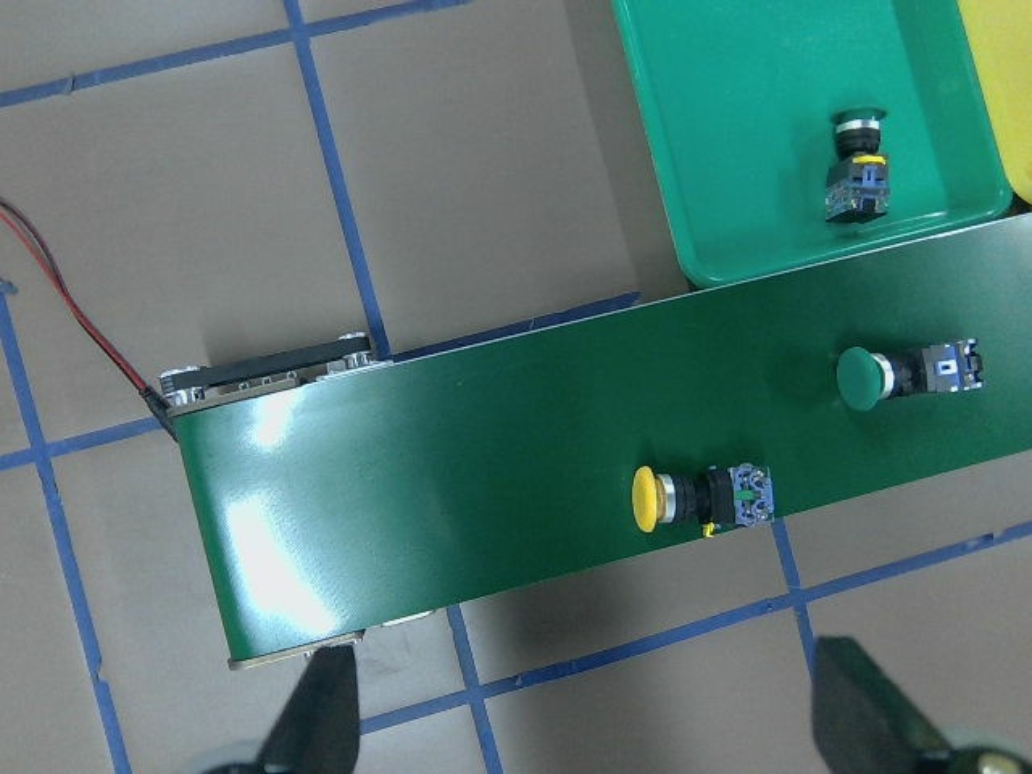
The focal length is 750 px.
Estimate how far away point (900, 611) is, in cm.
54.6
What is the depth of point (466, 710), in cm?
52.1
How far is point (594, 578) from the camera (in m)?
0.529
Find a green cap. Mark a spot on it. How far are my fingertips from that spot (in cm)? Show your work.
Where the fingertips would meet: pixel (578, 658), depth ≈ 16.0 cm
Green cap: pixel (861, 378), depth ≈ 44.8 cm
Forward = object depth − fingertip depth = 44.8 − 16.0 = 28.8 cm
Right of the fingertips ≈ 19.2 cm
Down from the fingertips ≈ -6.5 cm
Total distance = √(forward² + right² + down²) = √(28.8² + 19.2² + (-6.5)²) = 35.2 cm
